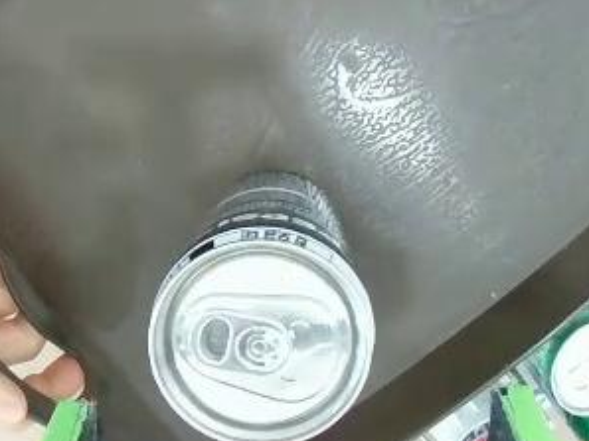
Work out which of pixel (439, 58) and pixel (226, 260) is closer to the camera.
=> Pixel (226, 260)
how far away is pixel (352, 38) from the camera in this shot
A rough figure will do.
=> 284 millimetres
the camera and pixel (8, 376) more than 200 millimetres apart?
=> Yes
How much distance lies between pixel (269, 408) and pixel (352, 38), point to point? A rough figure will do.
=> 166 millimetres
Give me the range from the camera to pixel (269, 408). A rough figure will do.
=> 172 millimetres
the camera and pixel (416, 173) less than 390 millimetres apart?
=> Yes
